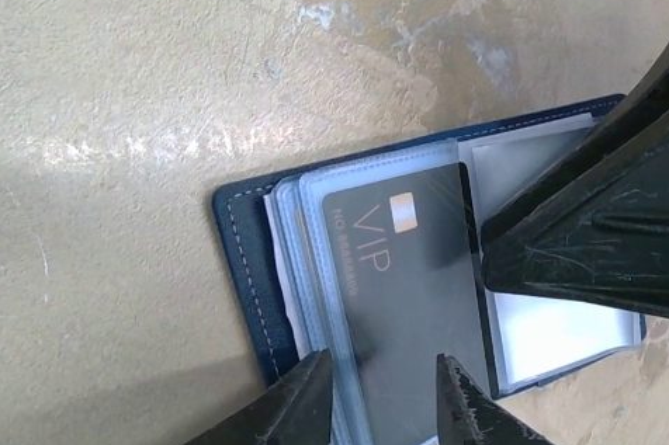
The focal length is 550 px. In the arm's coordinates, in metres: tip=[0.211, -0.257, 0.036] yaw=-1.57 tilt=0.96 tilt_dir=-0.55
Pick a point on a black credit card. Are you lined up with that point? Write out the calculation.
Black credit card: at (404, 313)
Where the gripper would land if lowered vertically: (357, 357)
Error right in the image ≈ 0.016 m
Error up in the image ≈ 0.011 m
Image right, in the arm's axes = (cos(yaw), sin(yaw)) = (cos(-1.57), sin(-1.57)) = (0.001, -1.000)
Image up, in the arm's axes = (-sin(yaw), cos(yaw)) = (1.000, 0.001)
Move = error right × image right + error up × image up = 0.016 × (0.001, -1.000) + 0.011 × (1.000, 0.001) = (0.011, -0.016) m
Target = tip + move = (0.211, -0.257) + (0.011, -0.016) = (0.222, -0.273) m
Distance to move = √(0.011² + (-0.016)²) = 0.019 m
Lined up (within 0.02 m)? 0.019 < 0.02, so yes
